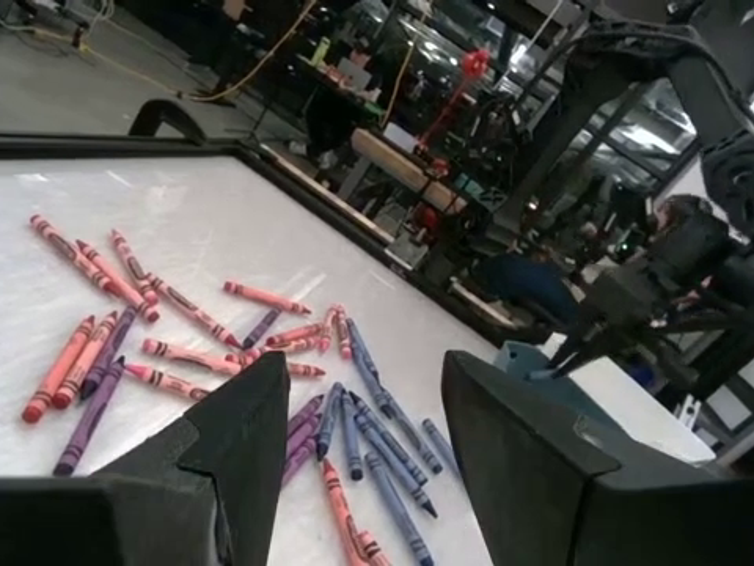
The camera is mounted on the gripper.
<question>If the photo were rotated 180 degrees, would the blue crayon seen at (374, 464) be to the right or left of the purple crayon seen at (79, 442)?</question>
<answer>Left</answer>
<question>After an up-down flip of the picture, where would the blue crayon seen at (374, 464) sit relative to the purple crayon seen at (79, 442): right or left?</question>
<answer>Right</answer>
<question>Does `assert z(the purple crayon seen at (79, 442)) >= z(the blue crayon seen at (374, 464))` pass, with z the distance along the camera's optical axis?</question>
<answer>No</answer>
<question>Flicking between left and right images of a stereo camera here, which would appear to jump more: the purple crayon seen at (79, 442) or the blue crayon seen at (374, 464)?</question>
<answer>The purple crayon</answer>
